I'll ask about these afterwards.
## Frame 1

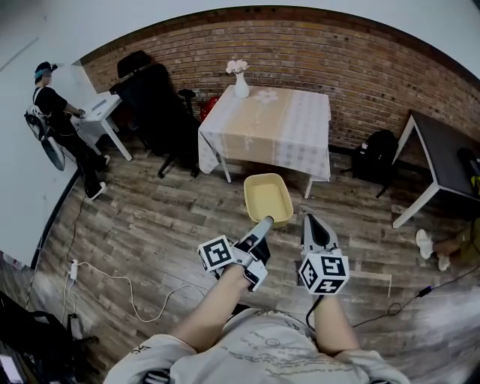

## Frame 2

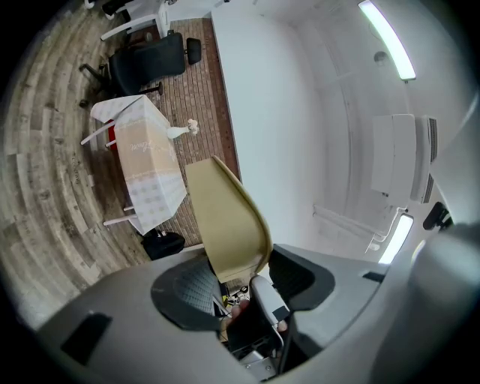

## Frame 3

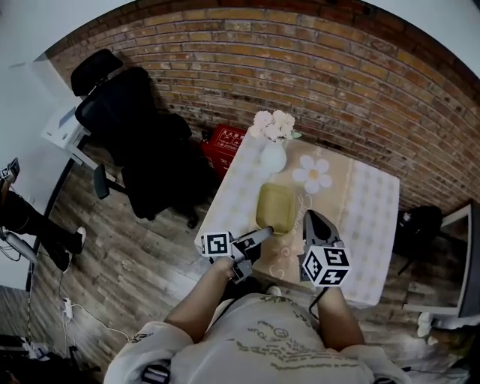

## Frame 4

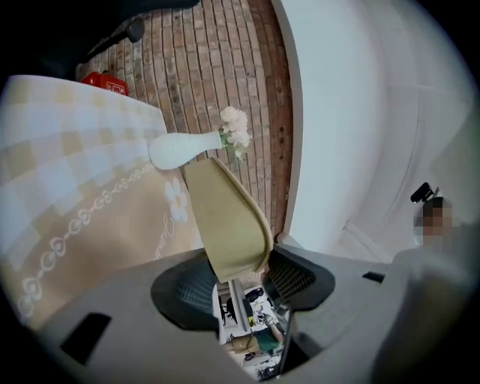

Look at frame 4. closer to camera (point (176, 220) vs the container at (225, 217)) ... the container at (225, 217)
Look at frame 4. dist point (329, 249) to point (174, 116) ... 333 cm
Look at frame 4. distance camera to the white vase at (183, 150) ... 29 cm
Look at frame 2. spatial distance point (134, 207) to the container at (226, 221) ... 83 cm
